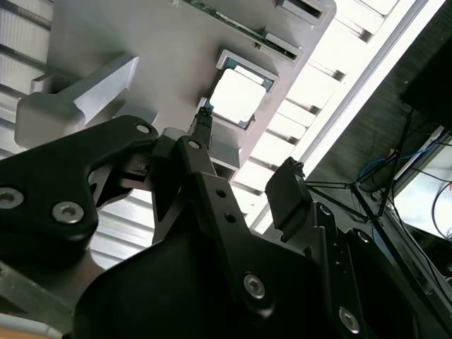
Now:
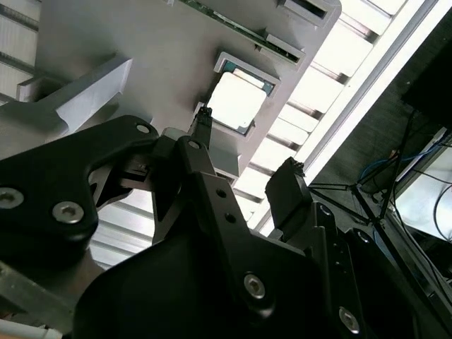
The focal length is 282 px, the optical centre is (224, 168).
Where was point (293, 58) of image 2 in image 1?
[291, 55]
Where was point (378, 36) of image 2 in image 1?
[372, 35]
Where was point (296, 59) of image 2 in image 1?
[294, 57]
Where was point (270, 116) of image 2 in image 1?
[270, 111]
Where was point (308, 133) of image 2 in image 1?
[306, 128]
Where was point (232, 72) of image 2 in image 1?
[234, 69]
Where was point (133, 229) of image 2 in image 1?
[135, 221]
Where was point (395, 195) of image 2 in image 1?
[394, 194]
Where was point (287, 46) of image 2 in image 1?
[285, 44]
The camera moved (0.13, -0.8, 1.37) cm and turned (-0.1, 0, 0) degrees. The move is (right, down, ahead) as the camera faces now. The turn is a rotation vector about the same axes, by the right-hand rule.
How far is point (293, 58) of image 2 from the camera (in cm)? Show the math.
Match in image 1: (291, 55)
Lens distortion: small
With the camera's turn undone = (291, 55) rotated by (0.1, 0, 0) degrees = (291, 54)
Parallax in y = 54 − 58 = -4 px, too small to triangulate
Depth by eye ≈ 22.4 cm
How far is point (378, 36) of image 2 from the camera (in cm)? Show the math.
Match in image 1: (372, 35)
Lens distortion: small
With the camera's turn undone = (372, 35) rotated by (0.1, 0, 0) degrees = (372, 34)
Parallax in x = 372 − 378 = -6 px, too small to triangulate
Depth by eye ≈ 23.9 cm
